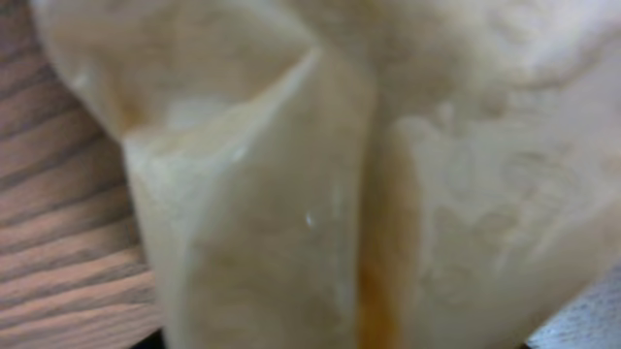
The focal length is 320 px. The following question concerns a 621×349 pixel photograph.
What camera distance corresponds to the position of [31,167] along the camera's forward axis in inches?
3.68

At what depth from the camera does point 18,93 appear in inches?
3.37

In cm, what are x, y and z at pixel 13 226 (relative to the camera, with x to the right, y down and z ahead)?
(-9.7, 1.7, 10.1)

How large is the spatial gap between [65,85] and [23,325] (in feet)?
0.31

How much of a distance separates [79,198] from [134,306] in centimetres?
4.3

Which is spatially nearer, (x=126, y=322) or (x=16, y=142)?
(x=16, y=142)

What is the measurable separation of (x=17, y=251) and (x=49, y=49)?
70 millimetres

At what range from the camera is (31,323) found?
11.6cm

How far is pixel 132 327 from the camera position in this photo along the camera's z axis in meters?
0.12

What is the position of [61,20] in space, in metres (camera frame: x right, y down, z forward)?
(-0.063, -0.038, 0.078)

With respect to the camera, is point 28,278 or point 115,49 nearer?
point 115,49

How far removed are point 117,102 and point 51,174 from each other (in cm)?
3.3

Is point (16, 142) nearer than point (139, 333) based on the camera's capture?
Yes

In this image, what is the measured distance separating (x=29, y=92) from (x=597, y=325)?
0.19 metres

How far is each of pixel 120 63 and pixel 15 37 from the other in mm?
27

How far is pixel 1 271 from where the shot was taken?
0.11m

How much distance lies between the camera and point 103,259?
0.342 feet

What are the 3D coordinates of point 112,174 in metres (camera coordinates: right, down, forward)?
(-0.060, 0.000, 0.093)

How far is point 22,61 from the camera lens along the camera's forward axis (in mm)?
83

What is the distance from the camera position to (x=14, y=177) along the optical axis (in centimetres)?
9.5

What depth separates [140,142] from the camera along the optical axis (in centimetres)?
8.9
